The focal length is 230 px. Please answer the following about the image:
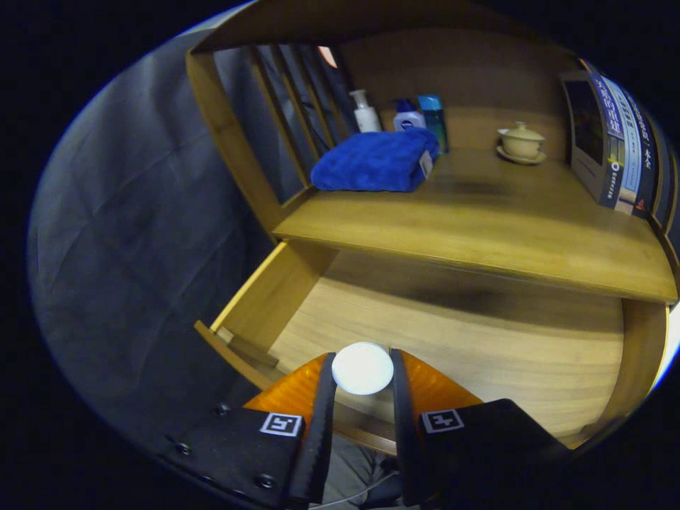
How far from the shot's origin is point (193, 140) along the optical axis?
0.598m

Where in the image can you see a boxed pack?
[612, 149]

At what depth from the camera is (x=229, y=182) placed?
771mm

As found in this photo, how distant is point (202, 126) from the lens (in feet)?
1.977

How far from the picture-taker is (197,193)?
2.208 feet

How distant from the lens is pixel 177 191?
599mm

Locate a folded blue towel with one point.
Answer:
(375, 161)

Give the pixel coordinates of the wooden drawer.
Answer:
(470, 340)

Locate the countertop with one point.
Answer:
[492, 219]

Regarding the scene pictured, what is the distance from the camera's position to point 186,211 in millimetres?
644

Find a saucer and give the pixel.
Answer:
[521, 160]

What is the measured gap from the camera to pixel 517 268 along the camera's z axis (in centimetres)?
18.7
